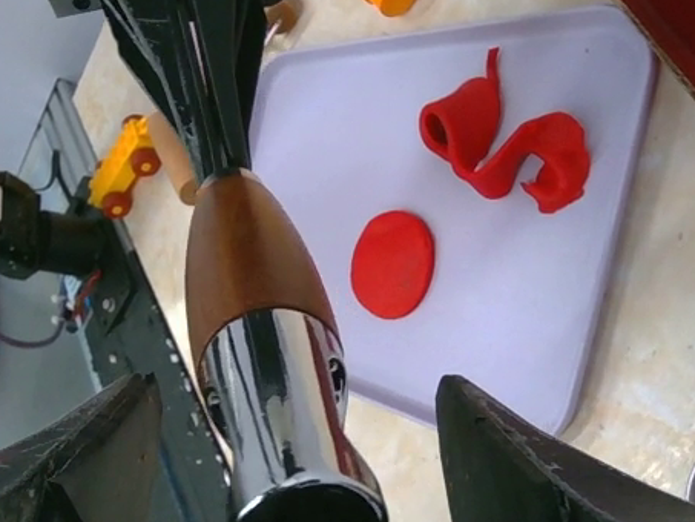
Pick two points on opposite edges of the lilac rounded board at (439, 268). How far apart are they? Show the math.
Actual size ≈ 23.0 cm
Endpoints: (428, 423), (458, 28)
Apparent size = √((458 - 428)² + (423 - 28)²) = 396 px
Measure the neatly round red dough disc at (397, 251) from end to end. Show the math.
Actual size ≈ 6.4 cm
Endpoints: (376, 315), (410, 213)
Apparent size = √((410 - 376)² + (315 - 213)²) = 108 px
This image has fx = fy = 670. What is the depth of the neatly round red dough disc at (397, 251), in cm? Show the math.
Distance = focal length × actual size / apparent size = 670 × 6.4 / 108 = 39.7 cm
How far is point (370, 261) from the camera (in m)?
0.411
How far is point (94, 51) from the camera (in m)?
0.811
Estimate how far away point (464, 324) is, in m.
0.361
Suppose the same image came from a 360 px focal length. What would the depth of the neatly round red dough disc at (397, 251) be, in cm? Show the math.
Distance = focal length × actual size / apparent size = 360 × 6.4 / 108 = 21.3 cm
